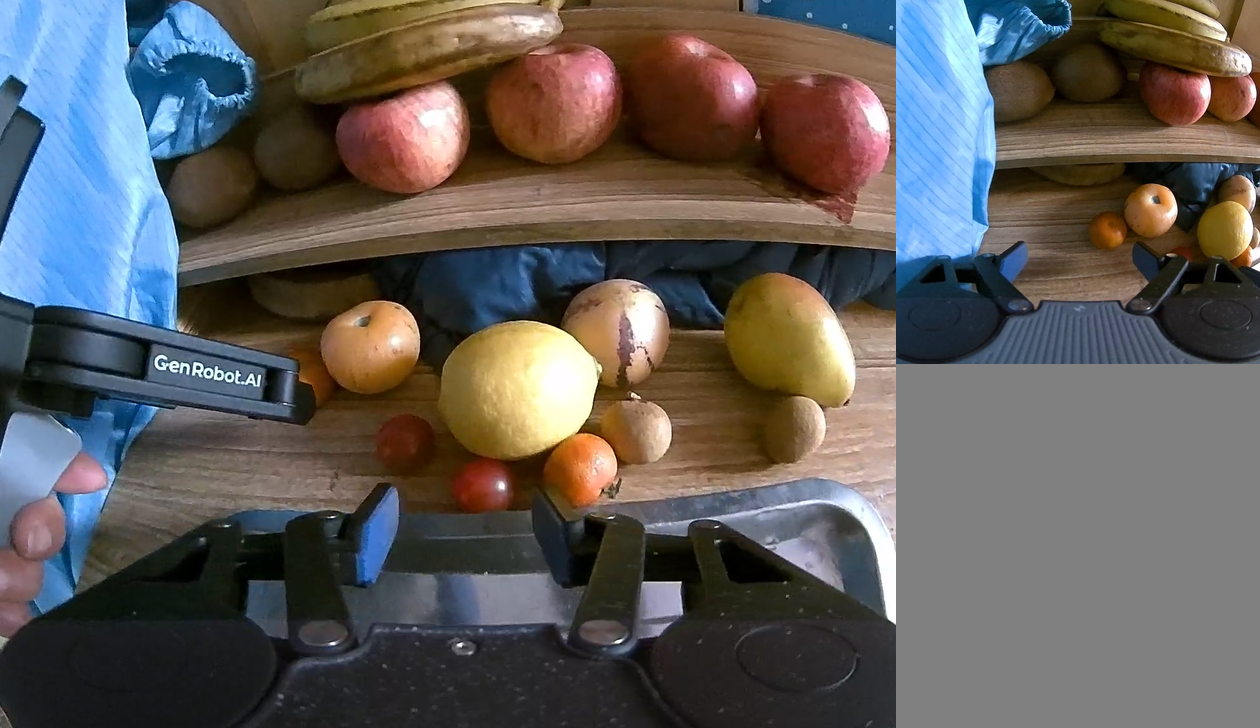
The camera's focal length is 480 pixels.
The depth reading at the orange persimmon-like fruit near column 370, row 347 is 21.6 centimeters.
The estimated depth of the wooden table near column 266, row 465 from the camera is 23.0 centimeters.
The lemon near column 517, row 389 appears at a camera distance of 16.9 centimeters.
